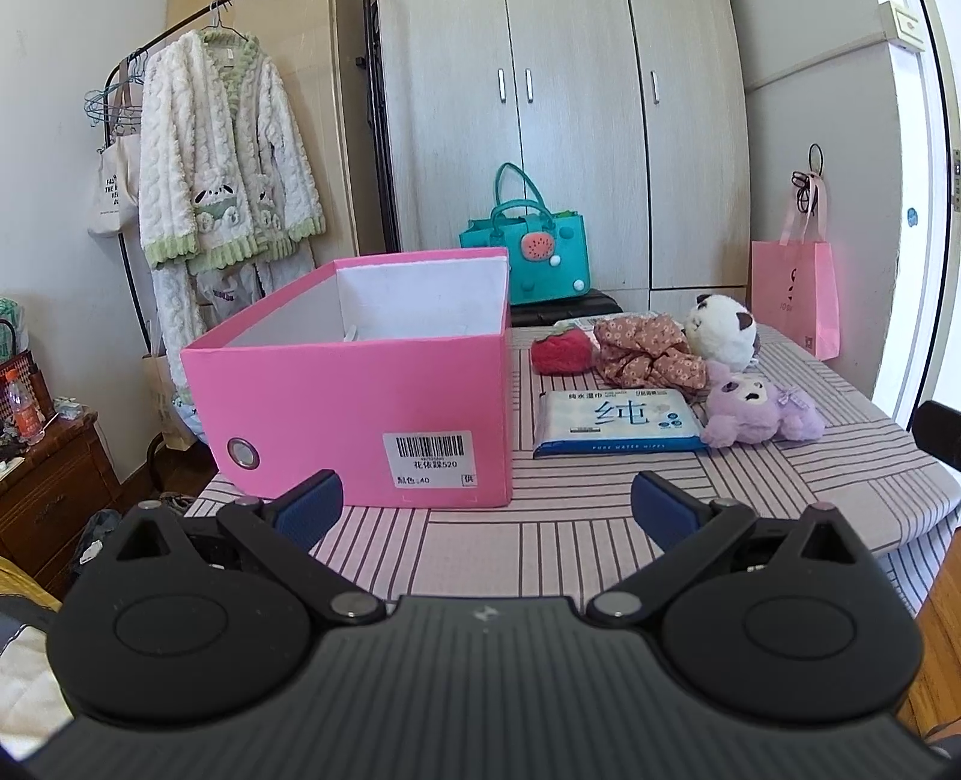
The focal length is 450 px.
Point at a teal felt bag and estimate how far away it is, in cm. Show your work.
Location: (545, 245)
Opposite edges: (489, 216), (587, 292)
Apparent span = sqrt((587 - 489)^2 + (292 - 216)^2) = 124 px
True span ≈ 29.0 cm
Depth = focal length * true span / apparent span = 450 * 29.0 / 124 = 105.2 cm
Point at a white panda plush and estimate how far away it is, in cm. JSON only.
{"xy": [722, 331], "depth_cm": 35.2}
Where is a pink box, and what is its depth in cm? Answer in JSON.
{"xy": [372, 369], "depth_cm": 21.6}
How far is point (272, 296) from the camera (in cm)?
34.4
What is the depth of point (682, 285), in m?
1.184
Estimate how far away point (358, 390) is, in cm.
22.1
